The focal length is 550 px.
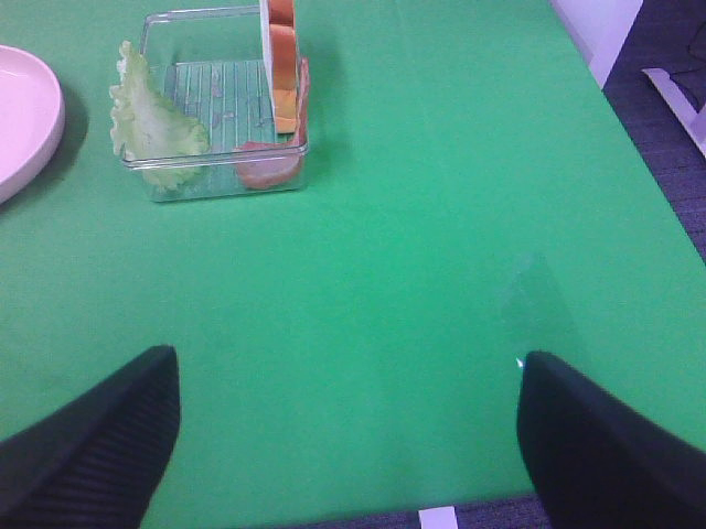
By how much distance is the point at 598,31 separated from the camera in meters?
0.544

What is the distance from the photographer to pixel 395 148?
1.513 feet

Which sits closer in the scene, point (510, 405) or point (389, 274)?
point (510, 405)

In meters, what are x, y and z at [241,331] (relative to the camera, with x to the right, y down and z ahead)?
(-0.074, 0.056, 0.364)

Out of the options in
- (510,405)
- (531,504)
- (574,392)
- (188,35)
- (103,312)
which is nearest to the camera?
(574,392)

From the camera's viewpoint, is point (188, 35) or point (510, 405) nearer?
point (510, 405)

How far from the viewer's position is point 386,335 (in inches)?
14.25

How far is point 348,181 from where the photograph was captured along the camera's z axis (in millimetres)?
439

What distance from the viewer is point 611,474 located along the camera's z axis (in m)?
0.086

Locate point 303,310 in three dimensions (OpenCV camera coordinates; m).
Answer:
(-0.033, 0.044, 0.372)

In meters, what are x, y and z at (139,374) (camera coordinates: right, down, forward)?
(-0.038, 0.023, 0.100)

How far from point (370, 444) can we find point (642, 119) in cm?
123.3

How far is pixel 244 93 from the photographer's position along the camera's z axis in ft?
1.644

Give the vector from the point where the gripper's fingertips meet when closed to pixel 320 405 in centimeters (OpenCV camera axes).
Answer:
(-2.0, 6.6, 21.5)

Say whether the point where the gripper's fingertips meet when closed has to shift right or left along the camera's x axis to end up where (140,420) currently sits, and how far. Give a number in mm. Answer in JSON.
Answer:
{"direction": "left", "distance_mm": 37}

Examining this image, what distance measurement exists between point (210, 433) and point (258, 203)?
0.574 ft

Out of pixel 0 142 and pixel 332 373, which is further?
pixel 0 142

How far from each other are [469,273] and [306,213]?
130 mm

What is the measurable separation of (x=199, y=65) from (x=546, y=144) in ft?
1.062

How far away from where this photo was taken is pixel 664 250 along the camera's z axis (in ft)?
1.316

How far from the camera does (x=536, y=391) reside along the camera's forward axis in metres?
0.112

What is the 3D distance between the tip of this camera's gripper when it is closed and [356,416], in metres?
0.223

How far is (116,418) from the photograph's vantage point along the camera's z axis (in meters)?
0.088

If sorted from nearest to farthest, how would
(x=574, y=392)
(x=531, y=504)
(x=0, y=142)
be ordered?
(x=574, y=392) < (x=531, y=504) < (x=0, y=142)

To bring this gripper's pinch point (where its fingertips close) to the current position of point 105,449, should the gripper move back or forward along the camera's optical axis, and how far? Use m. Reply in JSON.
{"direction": "back", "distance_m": 0.035}

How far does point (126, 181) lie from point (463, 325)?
0.282 m

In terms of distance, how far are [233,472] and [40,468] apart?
0.864ft
